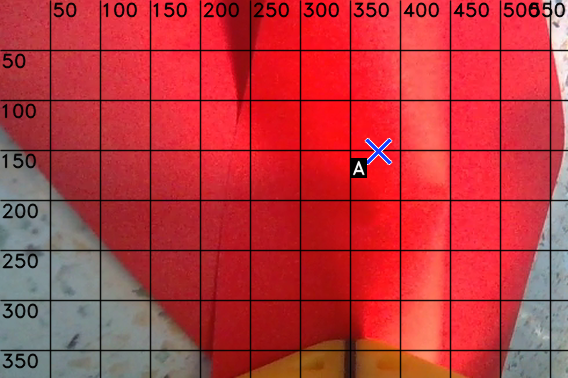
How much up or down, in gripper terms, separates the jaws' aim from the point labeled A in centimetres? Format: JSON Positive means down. {"down_cm": -4.2}
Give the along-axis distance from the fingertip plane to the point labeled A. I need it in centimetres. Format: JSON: {"result_cm": 1.0}
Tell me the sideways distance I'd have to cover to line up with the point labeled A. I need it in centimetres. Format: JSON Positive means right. {"right_cm": 0.5}
